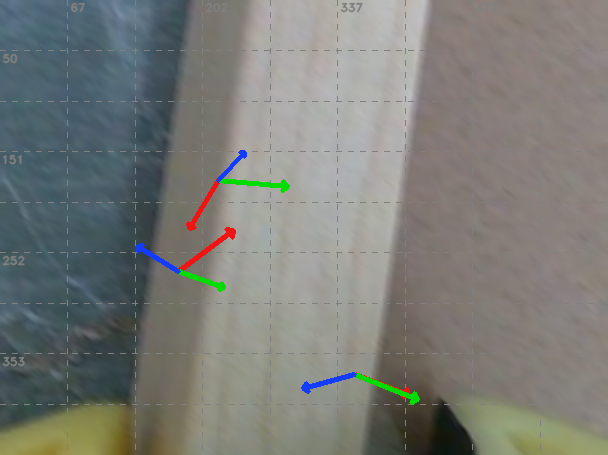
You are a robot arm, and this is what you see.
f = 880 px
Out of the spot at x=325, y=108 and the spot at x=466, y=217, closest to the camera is the spot at x=325, y=108.
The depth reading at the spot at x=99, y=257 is 10.1 cm.
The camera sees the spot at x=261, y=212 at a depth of 8.3 cm.
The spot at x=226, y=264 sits 8.2 cm from the camera.
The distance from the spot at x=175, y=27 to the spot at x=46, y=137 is 1.9 cm.
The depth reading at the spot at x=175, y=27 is 10.0 cm.
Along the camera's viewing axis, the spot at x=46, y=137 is 9.7 cm out.
